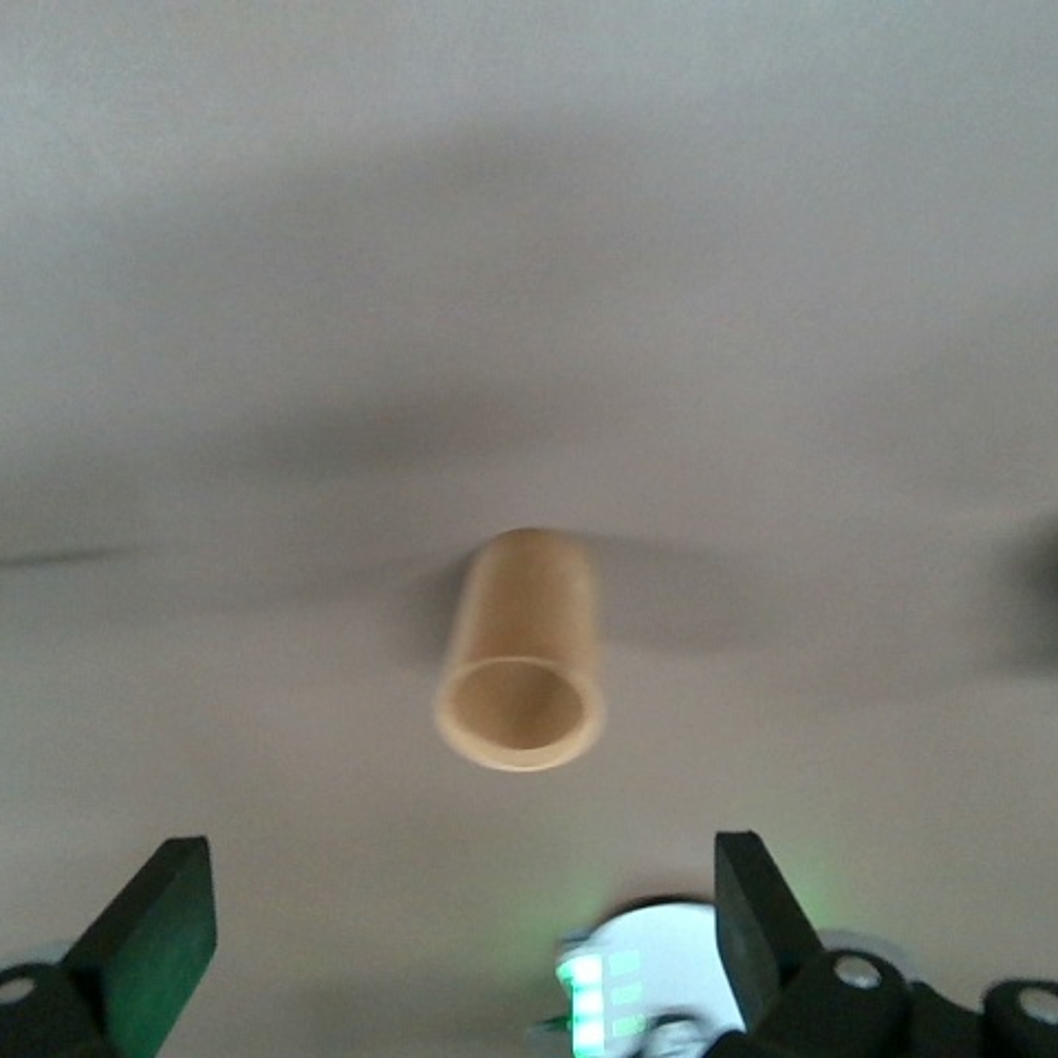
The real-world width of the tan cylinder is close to 7.9cm.
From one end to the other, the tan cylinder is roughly 14.4cm.
